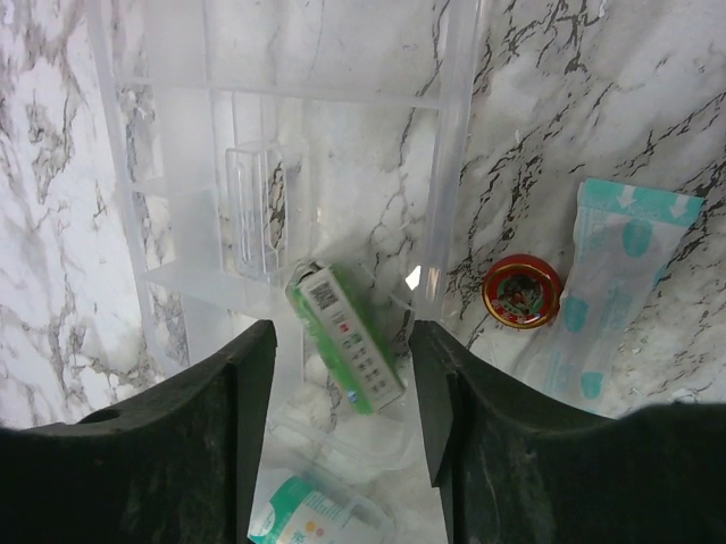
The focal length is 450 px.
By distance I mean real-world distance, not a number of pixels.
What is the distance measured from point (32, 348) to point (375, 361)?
0.369 meters

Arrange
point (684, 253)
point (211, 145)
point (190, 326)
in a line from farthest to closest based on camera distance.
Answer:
point (190, 326) → point (211, 145) → point (684, 253)

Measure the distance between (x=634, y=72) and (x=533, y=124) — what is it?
2.9cm

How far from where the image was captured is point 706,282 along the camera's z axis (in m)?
0.130

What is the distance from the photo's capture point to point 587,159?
0.438 feet

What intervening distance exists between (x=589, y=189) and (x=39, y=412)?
527 millimetres

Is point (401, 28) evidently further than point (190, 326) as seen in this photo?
No

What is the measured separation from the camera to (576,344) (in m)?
0.151

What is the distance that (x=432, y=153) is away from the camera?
156mm

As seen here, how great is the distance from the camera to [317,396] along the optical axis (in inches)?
9.07

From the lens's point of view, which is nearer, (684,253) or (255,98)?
(684,253)

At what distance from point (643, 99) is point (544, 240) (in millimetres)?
48

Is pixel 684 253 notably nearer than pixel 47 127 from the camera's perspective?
Yes

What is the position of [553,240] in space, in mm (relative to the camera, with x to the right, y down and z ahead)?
(63, -10, 147)

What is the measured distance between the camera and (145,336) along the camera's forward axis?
0.292 m

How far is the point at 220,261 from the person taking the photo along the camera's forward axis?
23.0cm

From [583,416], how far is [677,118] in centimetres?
9.5

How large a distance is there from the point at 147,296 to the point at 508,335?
0.217 meters

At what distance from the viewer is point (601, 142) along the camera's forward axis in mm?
130

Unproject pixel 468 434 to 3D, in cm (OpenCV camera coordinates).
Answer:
(2.0, 3.0, 8.2)

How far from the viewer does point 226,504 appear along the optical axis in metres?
0.095

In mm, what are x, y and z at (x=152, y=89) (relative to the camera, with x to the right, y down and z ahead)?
(-100, -87, 211)

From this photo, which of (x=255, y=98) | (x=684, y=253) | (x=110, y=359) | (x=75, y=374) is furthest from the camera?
(x=75, y=374)
